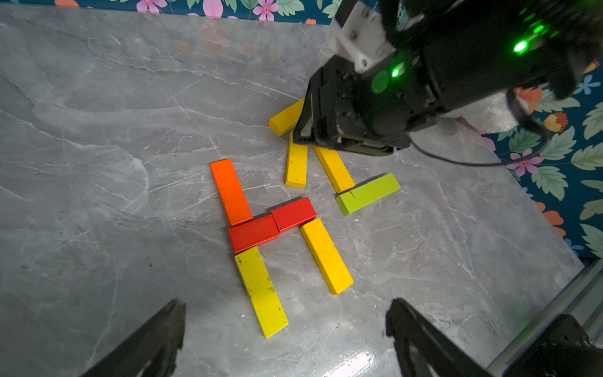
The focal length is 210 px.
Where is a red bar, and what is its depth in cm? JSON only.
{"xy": [253, 233], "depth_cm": 26.5}
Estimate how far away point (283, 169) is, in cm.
33.3
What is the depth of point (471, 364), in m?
0.060
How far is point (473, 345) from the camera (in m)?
0.295
